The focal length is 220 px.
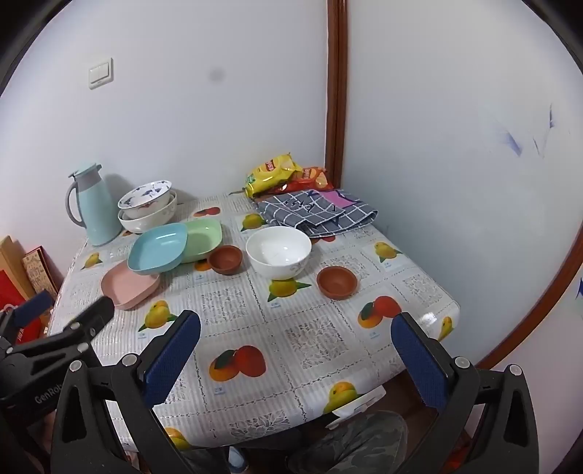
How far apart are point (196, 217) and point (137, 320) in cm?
35.2

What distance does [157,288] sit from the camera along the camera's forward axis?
38.7cm

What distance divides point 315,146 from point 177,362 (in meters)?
0.863

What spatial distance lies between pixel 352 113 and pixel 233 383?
83.5 cm

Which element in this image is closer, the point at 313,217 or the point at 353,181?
the point at 313,217

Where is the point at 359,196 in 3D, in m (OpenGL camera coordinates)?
(0.235, 0.194, -0.793)

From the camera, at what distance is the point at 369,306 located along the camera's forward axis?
0.370m

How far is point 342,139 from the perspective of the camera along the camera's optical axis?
0.772 metres

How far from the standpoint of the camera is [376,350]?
302 mm

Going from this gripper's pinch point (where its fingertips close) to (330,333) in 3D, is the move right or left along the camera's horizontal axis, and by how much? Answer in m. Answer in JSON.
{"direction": "right", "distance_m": 0.053}

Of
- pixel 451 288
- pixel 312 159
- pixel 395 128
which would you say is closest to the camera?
pixel 451 288

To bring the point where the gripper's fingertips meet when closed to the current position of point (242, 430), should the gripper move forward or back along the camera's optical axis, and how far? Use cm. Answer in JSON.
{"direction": "forward", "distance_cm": 8.1}

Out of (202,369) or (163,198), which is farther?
(163,198)

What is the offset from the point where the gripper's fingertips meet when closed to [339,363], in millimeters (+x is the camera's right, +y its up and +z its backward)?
(62, -129, -160)

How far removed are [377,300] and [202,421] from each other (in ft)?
1.131

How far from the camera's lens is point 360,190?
77.6 cm

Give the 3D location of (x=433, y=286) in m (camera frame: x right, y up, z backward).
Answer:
(0.291, -0.079, -0.407)

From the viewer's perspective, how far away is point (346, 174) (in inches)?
32.74

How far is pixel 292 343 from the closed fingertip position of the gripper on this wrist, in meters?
0.217

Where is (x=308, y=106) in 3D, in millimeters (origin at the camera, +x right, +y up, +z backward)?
(47, 517, -698)

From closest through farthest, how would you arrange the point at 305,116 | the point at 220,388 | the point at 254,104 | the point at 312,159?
the point at 220,388
the point at 254,104
the point at 305,116
the point at 312,159

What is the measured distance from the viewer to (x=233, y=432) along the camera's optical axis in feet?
0.678

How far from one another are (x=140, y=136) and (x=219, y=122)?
26.9 centimetres

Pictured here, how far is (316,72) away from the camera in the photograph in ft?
2.054

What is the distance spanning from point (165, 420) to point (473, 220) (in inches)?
26.83

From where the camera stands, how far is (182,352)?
0.084 m

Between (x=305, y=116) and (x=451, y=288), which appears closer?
(x=451, y=288)
